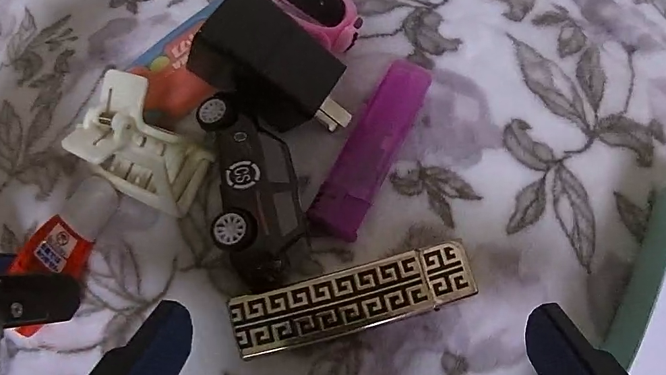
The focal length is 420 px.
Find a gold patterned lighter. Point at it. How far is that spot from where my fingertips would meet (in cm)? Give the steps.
Where the fingertips would meet: pixel (358, 298), depth ≈ 12.9 cm
Gold patterned lighter: pixel (413, 282), depth ≈ 12.8 cm
Forward = object depth - fingertip depth = 12.8 - 12.9 = -0.1 cm
Right of the fingertips ≈ 1.7 cm
Down from the fingertips ≈ -0.6 cm
Straight-line distance = sqrt(forward^2 + right^2 + down^2) = sqrt((-0.1)^2 + 1.7^2 + (-0.6)^2) = 1.8 cm
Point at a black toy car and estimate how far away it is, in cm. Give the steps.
Pixel: (259, 221)
Edges: (221, 196), (296, 180)
Size in pixels = sqrt((296 - 221)^2 + (196 - 180)^2) = 77 px
True size ≈ 2.4 cm
Distance from the camera = focal length * true size / size in pixels = 420 * 2.4 / 77 = 13.1 cm
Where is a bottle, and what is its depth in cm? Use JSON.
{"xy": [61, 245], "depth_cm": 13.3}
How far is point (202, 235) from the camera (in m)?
0.150
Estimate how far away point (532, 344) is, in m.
0.103
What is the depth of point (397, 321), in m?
0.136
